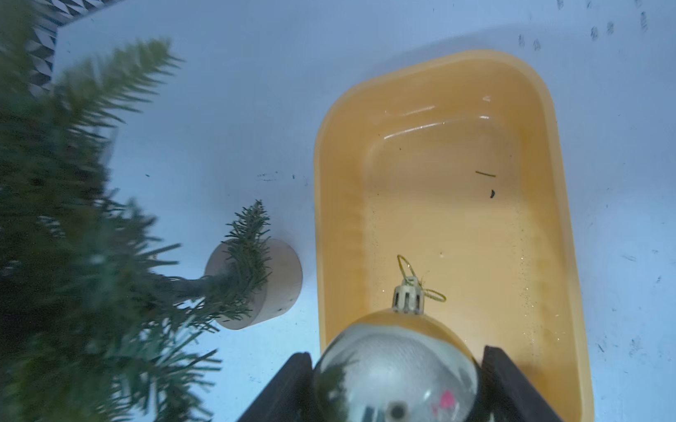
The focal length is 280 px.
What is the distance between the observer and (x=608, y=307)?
17.5cm

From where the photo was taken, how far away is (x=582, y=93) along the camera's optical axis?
0.635 feet

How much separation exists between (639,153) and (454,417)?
23.7cm

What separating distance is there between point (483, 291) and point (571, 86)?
168mm

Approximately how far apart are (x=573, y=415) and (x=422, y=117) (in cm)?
21.7

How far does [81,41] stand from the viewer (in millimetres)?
549

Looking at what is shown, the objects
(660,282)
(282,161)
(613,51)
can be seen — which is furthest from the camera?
(282,161)

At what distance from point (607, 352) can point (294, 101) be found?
1.142 feet

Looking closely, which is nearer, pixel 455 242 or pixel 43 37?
pixel 455 242

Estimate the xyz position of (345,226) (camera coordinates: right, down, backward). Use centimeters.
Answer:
(0.8, 1.2, -23.7)

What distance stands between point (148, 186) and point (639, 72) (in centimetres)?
54.3

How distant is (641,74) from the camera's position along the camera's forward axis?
17.8 cm

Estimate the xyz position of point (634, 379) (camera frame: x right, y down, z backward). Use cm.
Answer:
(20.2, 10.8, -16.5)

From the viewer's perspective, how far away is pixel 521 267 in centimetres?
19.9

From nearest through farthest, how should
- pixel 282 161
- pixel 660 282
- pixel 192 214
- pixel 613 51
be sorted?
pixel 660 282
pixel 613 51
pixel 282 161
pixel 192 214

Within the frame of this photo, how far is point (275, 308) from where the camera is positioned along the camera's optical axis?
0.871ft

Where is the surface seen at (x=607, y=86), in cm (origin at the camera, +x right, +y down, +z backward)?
(20.7, -9.0, -18.7)

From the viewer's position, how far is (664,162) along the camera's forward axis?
16.7 cm

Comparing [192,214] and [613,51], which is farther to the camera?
[192,214]

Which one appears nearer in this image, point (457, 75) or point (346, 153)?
point (457, 75)

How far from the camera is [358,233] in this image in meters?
0.251

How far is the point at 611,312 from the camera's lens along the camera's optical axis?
0.174 m

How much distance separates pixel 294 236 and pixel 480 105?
212mm
